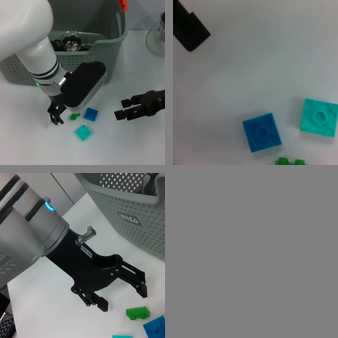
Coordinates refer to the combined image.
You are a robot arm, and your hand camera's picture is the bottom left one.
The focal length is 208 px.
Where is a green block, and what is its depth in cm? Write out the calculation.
Pixel: (138, 313)
Endpoints: (126, 315), (149, 312)
Size in the image = √((149 - 126)² + (315 - 312)²) = 23 px
Actual size ≈ 3.3 cm
Distance from the camera = focal length × actual size / size in the image = 208 × 3.3 / 23 = 29.8 cm
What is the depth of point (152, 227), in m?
0.277
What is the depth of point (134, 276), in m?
0.289
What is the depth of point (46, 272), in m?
0.566
